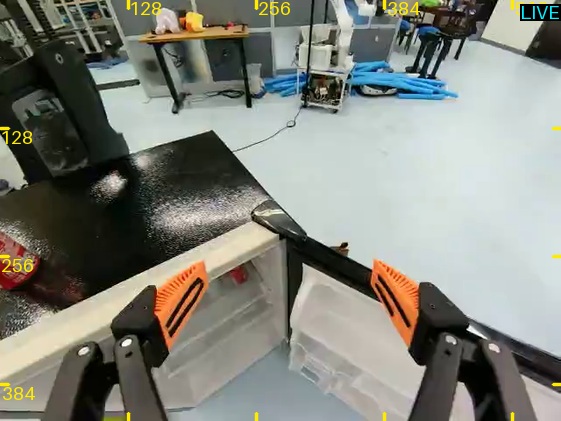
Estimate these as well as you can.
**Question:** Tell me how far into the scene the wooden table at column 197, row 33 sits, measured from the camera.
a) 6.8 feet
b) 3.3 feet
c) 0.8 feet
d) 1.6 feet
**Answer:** a

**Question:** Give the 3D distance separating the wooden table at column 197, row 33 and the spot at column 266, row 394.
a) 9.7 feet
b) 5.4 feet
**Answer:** a

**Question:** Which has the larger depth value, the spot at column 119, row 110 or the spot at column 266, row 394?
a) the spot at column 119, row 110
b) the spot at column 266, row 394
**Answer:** a

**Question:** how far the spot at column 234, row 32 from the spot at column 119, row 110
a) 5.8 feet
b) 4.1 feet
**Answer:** a

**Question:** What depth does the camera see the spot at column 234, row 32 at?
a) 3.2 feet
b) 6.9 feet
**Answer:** b

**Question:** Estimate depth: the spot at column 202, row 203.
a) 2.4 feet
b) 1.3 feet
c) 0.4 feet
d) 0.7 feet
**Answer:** b

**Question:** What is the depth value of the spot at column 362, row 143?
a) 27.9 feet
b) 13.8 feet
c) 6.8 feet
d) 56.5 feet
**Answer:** c

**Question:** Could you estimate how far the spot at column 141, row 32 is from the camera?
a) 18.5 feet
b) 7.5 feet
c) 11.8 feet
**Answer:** b

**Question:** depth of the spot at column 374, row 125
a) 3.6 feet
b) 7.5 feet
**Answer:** b

